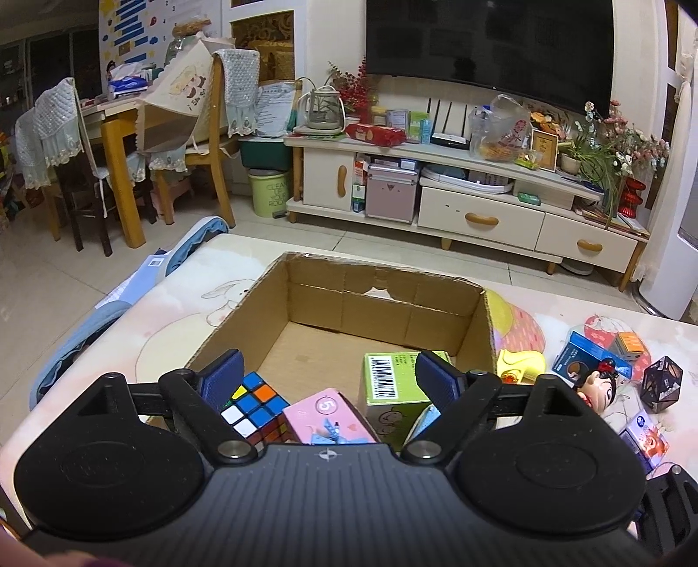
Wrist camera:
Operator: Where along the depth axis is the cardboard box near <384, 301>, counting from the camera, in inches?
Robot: 12.5 inches
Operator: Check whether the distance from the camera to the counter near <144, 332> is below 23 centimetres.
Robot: nope
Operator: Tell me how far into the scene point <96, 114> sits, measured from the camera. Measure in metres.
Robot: 0.982 metres
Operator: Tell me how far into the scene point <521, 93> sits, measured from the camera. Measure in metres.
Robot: 1.039 metres
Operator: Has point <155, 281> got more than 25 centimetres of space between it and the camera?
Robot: yep
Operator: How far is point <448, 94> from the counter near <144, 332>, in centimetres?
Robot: 144.0 centimetres
